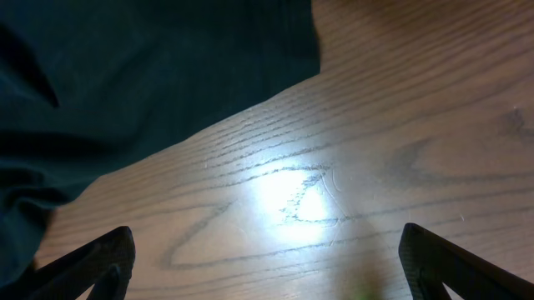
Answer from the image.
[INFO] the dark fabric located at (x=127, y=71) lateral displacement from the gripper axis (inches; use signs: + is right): -4.0
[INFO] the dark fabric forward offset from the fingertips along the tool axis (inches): 5.2
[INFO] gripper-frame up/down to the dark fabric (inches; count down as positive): -1.6
